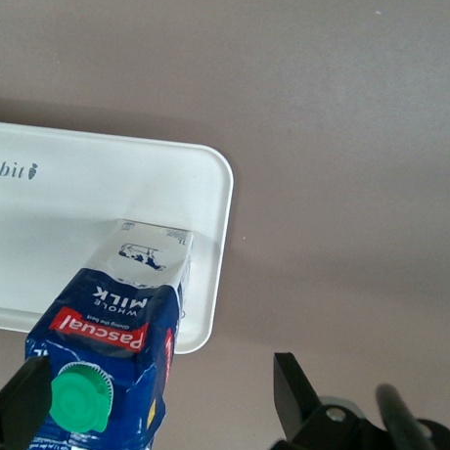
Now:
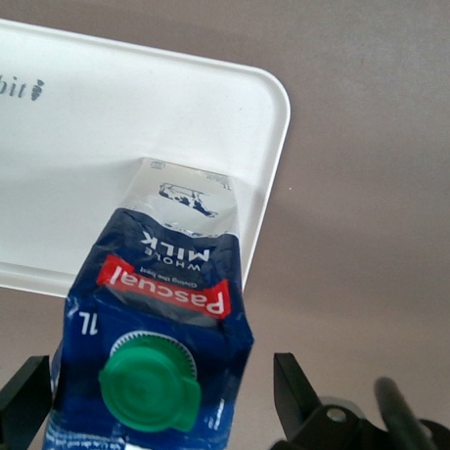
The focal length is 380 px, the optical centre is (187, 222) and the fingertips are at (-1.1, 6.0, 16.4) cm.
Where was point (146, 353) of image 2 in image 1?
[75, 377]
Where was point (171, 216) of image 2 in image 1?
[125, 272]
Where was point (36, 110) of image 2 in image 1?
[32, 186]
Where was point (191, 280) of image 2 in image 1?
[126, 323]
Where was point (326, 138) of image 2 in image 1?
[268, 196]
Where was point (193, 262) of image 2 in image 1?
[132, 309]
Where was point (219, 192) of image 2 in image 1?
[173, 247]
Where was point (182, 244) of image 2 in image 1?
[128, 294]
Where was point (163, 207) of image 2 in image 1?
[120, 265]
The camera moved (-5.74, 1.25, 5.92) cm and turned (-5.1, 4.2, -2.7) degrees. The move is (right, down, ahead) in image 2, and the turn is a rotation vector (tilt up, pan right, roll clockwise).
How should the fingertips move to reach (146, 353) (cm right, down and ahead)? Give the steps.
In image 1: (75, 377)
Lens distortion: small
Without the rotation = (75, 377) rotated by (5.1, -4.2, 2.7) degrees = (42, 336)
Shift in x = 42 − 146 = -104 px
Pixels from centre = 42 − 187 = -145 px
Depth = (focal length × move right − pixels from centre × move ahead) ÷ shift = (380 × (-5.74) − (-145) × 5.92) ÷ (-104) = (-2181.2 − (-858.4)) ÷ (-104) = -1322.8 ÷ (-104) = 12.7 cm
Right of the camera = (x − centre x) × depth ÷ focal length = (146 − 187) × 12.7 ÷ 380 = -1.4 cm
Down from the camera = (y − centre y) × depth ÷ focal length = (353 − 222) × 12.7 ÷ 380 = 4.4 cm
Offset = (right, down, depth) − fingertips = (-1.4, 4.4, 12.7) − (-1.1, 6.0, 16.4) = (-0.3, -1.6, -3.7) cm
Between the fingers? no
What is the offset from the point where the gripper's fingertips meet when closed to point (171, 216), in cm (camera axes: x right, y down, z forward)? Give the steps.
In image 1: (125, 272)
Lens distortion: small
Without the rotation = (125, 272) rotated by (5.1, -4.2, 2.7) degrees = (95, 235)
Shift in x = 95 − 171 = -76 px
Pixels from centre = 95 − 187 = -92 px
Depth = (focal length × move right − pixels from centre × move ahead) ÷ shift = (380 × (-5.74) − (-92) × 5.92) ÷ (-76) = (-2181.2 − (-544.64)) ÷ (-76) = -1636.56 ÷ (-76) = 21.5 cm
Right of the camera = (x − centre x) × depth ÷ focal length = (171 − 187) × 21.5 ÷ 380 = -0.9 cm
Down from the camera = (y − centre y) × depth ÷ focal length = (216 − 222) × 21.5 ÷ 380 = -0.3 cm
Offset = (right, down, depth) − fingertips = (-0.9, -0.3, 21.5) − (-1.1, 6.0, 16.4) = (0.2, -6.3, 5.1) cm
Between the fingers? no
